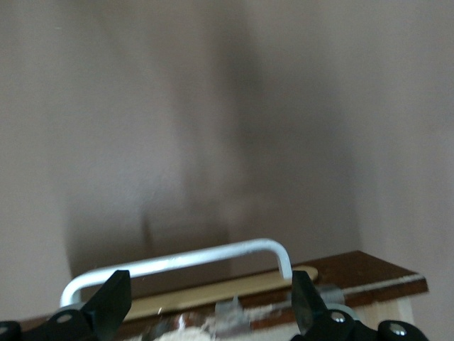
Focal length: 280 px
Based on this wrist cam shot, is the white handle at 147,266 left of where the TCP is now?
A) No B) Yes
B
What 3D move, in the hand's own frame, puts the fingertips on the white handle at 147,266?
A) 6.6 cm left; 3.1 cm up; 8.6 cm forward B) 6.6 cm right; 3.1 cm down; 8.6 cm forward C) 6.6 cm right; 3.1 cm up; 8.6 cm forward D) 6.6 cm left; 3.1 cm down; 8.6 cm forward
D
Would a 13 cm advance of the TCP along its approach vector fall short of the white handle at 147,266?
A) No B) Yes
A
